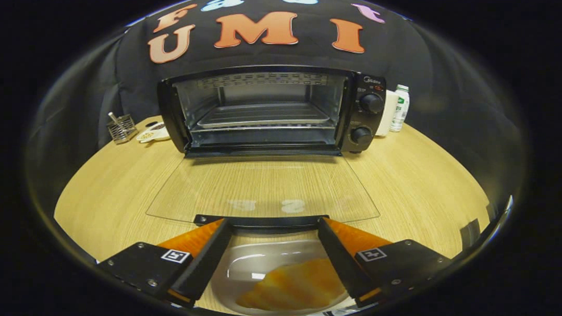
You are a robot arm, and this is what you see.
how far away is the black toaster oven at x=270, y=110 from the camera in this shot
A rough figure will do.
About 378 millimetres.
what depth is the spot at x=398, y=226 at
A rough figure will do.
About 193 millimetres.
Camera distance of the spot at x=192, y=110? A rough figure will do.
About 291 millimetres.
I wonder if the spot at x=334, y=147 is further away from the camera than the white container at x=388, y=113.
No.
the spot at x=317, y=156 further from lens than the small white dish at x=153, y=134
No.
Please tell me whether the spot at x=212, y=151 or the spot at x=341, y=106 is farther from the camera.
The spot at x=212, y=151.
